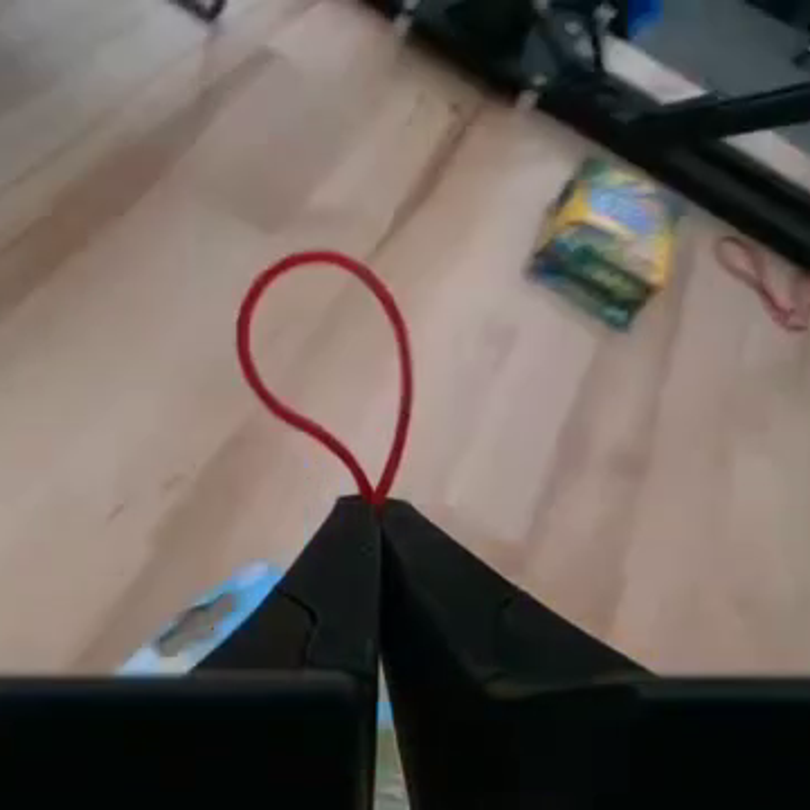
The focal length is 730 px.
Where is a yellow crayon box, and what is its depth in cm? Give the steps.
Pixel: (610, 228)
Endpoints: (556, 205), (668, 276)
Size in the image = √((668 - 556)² + (276 - 205)²) = 133 px
Real size ≈ 7.9 cm
Depth = focal length × real size / size in the image = 730 × 7.9 / 133 = 43.4 cm
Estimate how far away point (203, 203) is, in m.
0.383
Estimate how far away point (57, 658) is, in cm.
24.7
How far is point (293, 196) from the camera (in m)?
0.407
